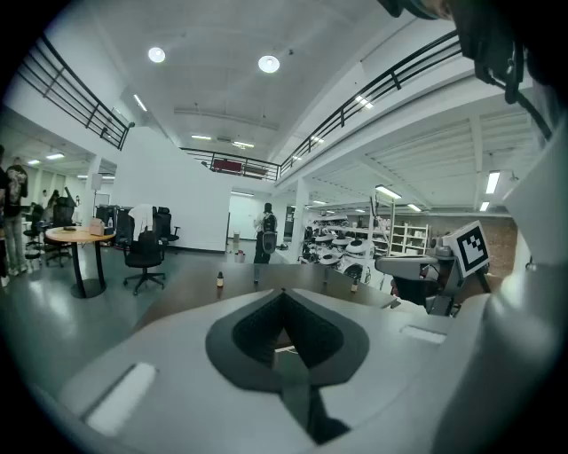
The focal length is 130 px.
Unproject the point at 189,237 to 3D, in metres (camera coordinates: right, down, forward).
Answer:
(-2.597, 0.348, 3.309)

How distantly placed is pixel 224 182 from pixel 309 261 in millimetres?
3170

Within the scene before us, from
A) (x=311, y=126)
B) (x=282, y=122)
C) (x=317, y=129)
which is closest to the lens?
(x=317, y=129)

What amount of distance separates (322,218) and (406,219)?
510.0 centimetres

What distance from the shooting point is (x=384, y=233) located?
1.615 meters

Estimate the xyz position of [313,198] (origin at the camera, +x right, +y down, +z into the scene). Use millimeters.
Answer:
(1417, -1214, 5936)

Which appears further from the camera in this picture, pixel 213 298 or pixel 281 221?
pixel 281 221

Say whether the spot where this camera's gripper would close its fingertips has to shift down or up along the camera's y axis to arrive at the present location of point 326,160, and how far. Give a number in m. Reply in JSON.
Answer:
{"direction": "up", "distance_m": 1.319}

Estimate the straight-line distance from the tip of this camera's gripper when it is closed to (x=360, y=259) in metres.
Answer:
1.913

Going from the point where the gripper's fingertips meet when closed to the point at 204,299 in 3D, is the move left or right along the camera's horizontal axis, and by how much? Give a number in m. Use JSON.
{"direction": "left", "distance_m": 0.343}

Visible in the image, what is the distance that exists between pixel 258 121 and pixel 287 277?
7.149m

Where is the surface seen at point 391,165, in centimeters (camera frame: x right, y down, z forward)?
(232.7, -127.0, 225.4)

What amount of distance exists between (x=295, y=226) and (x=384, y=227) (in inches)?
84.01

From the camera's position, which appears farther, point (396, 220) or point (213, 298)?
point (396, 220)

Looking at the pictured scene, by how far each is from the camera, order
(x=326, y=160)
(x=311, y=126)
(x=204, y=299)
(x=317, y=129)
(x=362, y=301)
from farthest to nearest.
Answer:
(x=311, y=126)
(x=317, y=129)
(x=326, y=160)
(x=362, y=301)
(x=204, y=299)

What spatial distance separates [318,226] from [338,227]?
520 millimetres

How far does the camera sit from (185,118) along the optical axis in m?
4.727

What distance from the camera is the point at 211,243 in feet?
11.747

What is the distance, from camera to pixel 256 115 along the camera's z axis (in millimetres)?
5103

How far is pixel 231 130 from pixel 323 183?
602.2 centimetres

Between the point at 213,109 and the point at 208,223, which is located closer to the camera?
the point at 208,223

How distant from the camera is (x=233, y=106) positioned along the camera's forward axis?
4.521 meters

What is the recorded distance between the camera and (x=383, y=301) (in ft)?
1.923

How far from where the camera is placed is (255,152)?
8.201 meters

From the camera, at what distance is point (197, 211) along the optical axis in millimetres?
3377

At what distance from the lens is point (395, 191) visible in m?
3.343

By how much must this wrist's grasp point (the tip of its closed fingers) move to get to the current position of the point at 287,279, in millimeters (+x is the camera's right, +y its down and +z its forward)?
(22, 309, 735)
